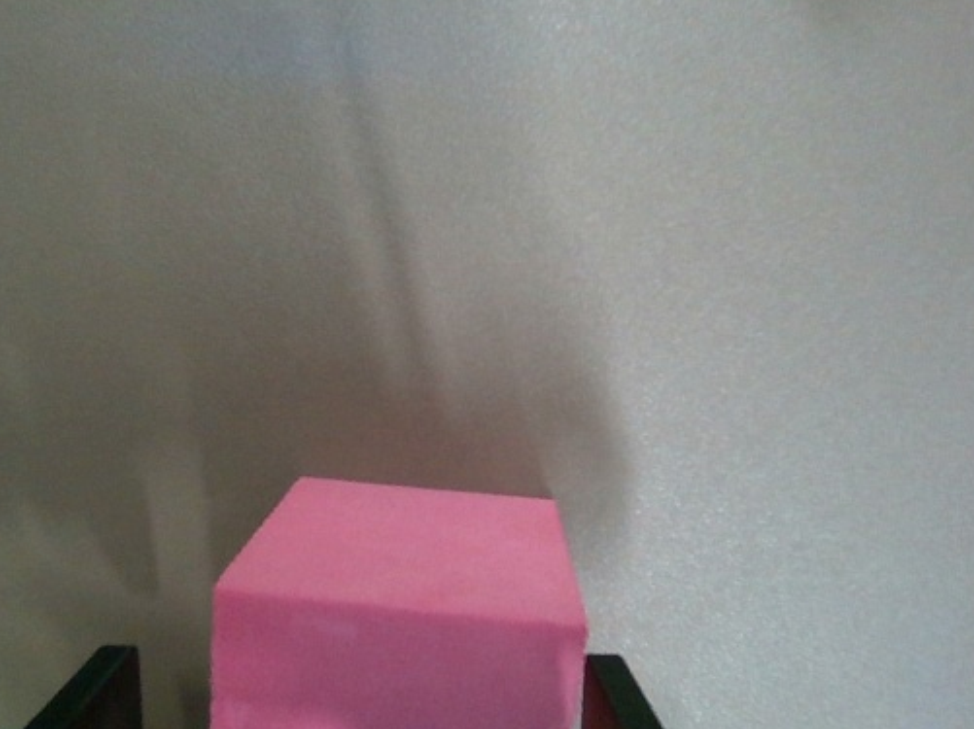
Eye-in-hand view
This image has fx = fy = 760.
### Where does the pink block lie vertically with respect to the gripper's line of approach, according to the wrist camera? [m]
up 0.03

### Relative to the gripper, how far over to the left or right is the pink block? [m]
right 0.01

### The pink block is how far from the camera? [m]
0.12

